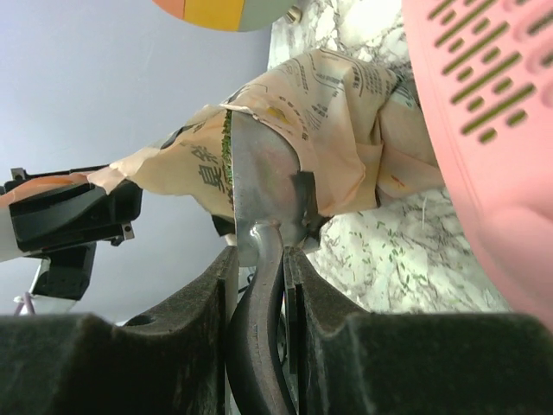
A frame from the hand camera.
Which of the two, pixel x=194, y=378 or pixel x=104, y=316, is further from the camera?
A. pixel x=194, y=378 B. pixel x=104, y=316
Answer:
B.
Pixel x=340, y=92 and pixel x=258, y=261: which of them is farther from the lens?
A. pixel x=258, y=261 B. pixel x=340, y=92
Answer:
B.
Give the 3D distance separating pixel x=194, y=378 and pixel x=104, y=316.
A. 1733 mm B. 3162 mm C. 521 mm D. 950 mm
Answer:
D.
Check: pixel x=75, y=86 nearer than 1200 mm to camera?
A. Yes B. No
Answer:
A.
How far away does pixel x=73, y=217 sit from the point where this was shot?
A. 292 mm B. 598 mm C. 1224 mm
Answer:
A.
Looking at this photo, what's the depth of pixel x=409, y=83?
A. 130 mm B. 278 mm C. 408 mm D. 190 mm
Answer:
B.
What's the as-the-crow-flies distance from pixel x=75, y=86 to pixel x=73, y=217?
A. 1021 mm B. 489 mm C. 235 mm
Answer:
B.
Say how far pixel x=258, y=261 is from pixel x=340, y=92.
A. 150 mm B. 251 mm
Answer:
A.
